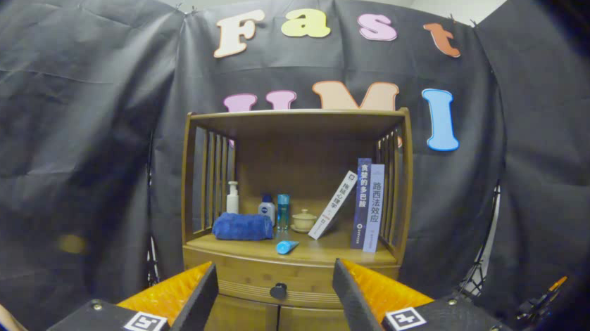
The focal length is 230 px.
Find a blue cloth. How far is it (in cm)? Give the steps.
Location: (238, 226)
Edge pixels: (213, 225), (272, 228)
Span in pixels = √((272 − 213)² + (228 − 225)²) = 59 px
Physical span ≈ 16.7 cm
Distance = focal length × physical span ÷ span in pixels = 230 × 16.7 ÷ 59 = 65.1 cm
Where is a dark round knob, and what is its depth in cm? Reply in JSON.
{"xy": [279, 291], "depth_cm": 44.8}
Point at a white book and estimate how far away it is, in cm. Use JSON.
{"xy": [325, 218], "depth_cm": 64.7}
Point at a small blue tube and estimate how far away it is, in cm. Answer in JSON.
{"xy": [285, 246], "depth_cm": 51.7}
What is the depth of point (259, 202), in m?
0.870
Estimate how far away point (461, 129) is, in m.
0.746
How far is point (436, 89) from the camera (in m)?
0.775
